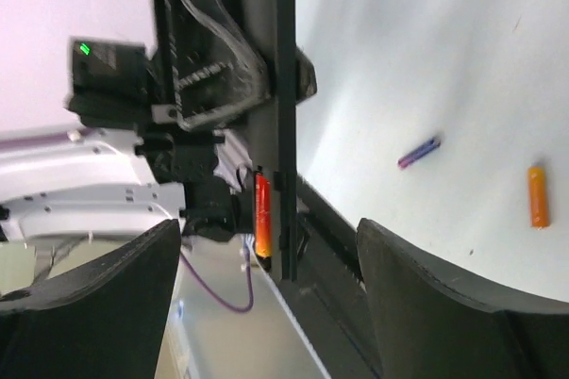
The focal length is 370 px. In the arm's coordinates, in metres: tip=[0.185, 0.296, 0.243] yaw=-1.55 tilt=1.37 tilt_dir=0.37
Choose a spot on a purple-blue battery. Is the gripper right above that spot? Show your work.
Purple-blue battery: at (433, 143)
Going straight down, the gripper lands at: (541, 250)
Error right in the picture ≈ -0.064 m
Error up in the picture ≈ 0.101 m
Picture right, in the arm's axes = (cos(yaw), sin(yaw)) = (cos(-1.55), sin(-1.55)) = (0.021, -1.000)
Picture up, in the arm's axes = (-sin(yaw), cos(yaw)) = (1.000, 0.021)
Move = error right × picture right + error up × picture up = -0.064 × (0.021, -1.000) + 0.101 × (1.000, 0.021) = (0.100, 0.066) m
Goal = tip + move = (0.185, 0.296) + (0.100, 0.066) = (0.285, 0.362) m
Length of the move = √(0.100² + 0.066²) = 0.120 m
Lined up (within 0.02 m)? 0.120 ≥ 0.02, so no
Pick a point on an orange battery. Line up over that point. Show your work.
Orange battery: at (536, 175)
Going straight down, the gripper lands at: (541, 250)
Error right in the picture ≈ 0.011 m
Error up in the picture ≈ 0.052 m
Picture right, in the arm's axes = (cos(yaw), sin(yaw)) = (cos(-1.55), sin(-1.55)) = (0.021, -1.000)
Picture up, in the arm's axes = (-sin(yaw), cos(yaw)) = (1.000, 0.021)
Move = error right × picture right + error up × picture up = 0.011 × (0.021, -1.000) + 0.052 × (1.000, 0.021) = (0.052, -0.010) m
Goal = tip + move = (0.185, 0.296) + (0.052, -0.010) = (0.237, 0.286) m
Length of the move = √(0.052² + (-0.010)²) = 0.053 m
Lined up already (within 0.02 m)? 0.053 ≥ 0.02, so no
